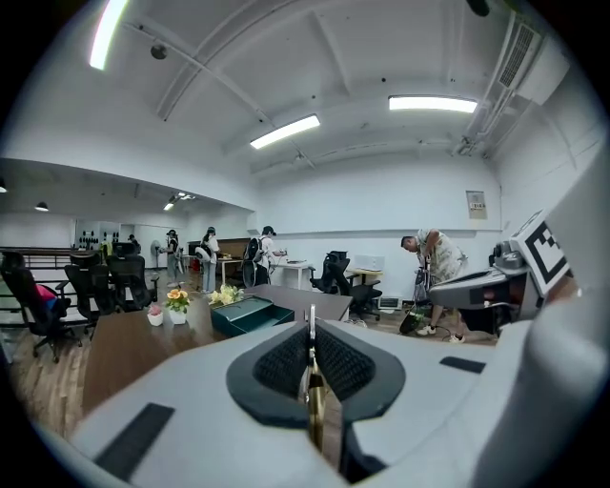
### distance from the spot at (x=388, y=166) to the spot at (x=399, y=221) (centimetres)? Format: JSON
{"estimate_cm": 112.8}

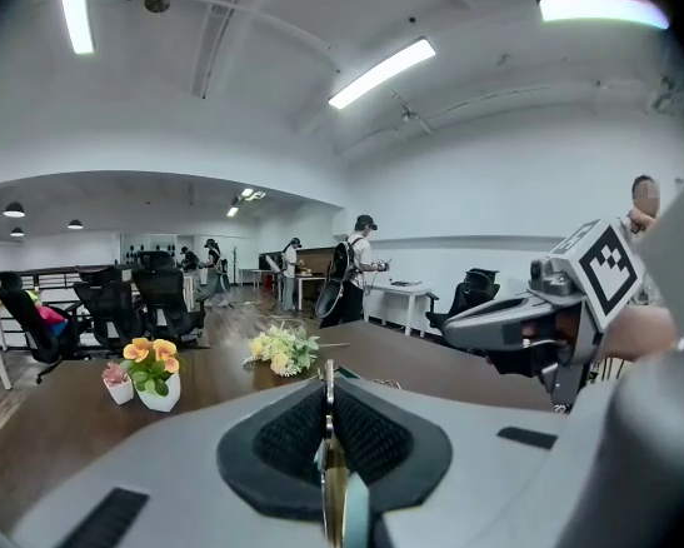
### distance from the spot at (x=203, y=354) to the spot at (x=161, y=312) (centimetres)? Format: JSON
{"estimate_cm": 132.2}

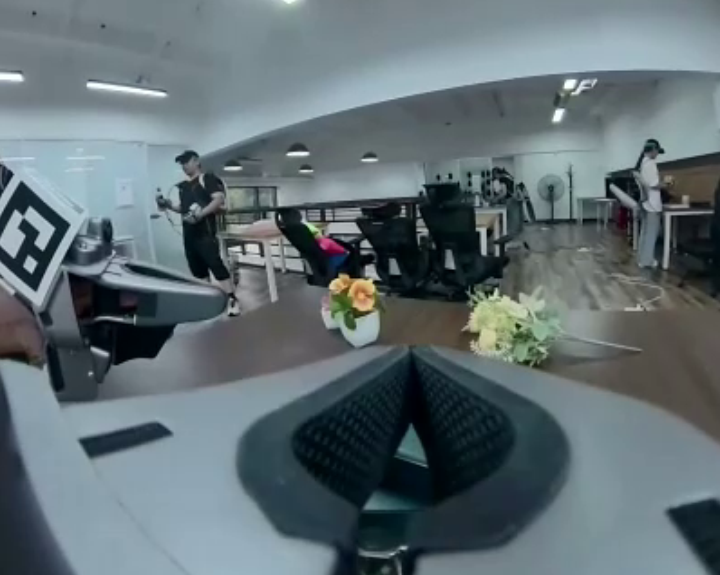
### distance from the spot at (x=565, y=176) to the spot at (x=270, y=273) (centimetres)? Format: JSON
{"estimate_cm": 497.5}

